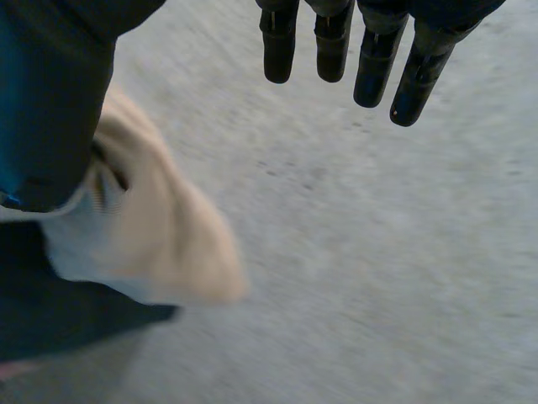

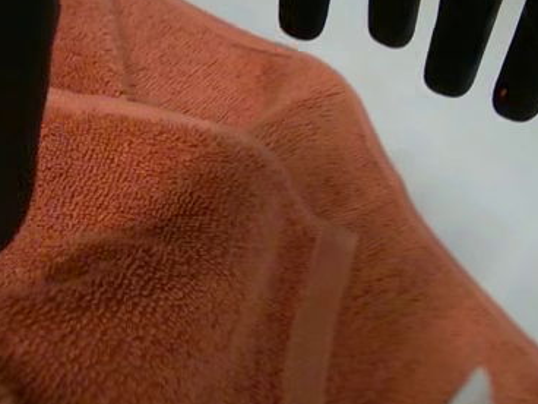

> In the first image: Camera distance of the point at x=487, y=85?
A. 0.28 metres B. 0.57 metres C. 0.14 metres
B
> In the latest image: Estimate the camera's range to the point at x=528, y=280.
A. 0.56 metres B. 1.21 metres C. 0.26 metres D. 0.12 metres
C
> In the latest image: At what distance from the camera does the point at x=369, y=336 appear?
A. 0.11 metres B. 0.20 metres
B
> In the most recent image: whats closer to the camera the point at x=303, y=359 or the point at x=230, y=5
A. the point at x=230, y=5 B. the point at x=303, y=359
B
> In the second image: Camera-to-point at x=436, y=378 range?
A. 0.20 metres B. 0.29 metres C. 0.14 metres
A
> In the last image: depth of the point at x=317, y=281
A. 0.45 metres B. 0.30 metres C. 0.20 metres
C
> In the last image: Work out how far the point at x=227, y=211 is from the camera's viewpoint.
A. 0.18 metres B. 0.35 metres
A
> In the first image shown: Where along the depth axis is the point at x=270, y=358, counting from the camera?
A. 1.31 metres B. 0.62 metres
B
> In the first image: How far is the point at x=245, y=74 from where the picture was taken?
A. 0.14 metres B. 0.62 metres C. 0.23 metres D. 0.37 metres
B
